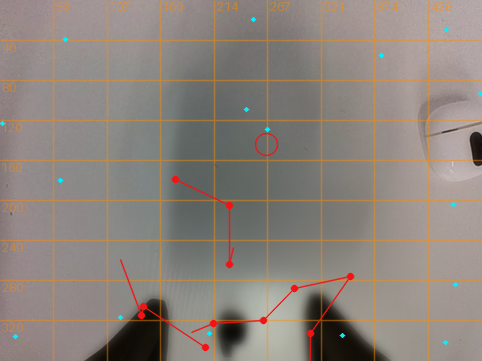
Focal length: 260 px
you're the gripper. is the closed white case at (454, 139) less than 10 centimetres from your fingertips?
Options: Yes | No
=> No
